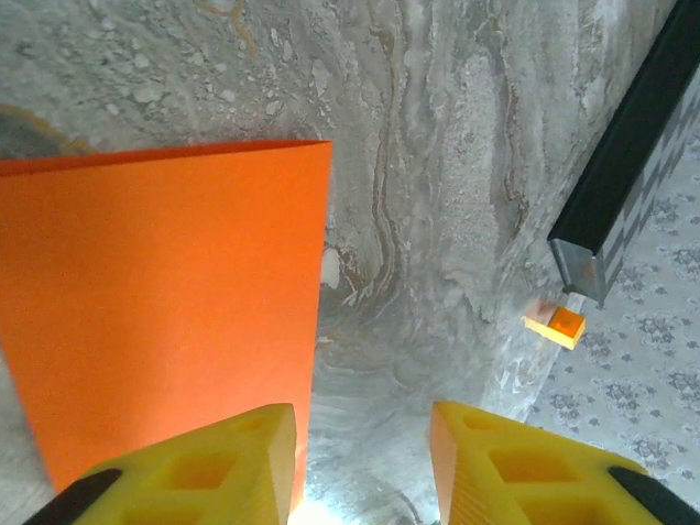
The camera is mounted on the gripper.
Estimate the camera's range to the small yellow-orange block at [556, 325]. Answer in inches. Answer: 20.7 in.
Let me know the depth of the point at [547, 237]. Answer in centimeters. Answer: 38.8 cm.
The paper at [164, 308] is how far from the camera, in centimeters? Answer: 12.6 cm.
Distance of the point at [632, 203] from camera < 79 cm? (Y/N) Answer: Y.
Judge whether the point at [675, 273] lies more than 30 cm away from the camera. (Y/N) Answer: Y.
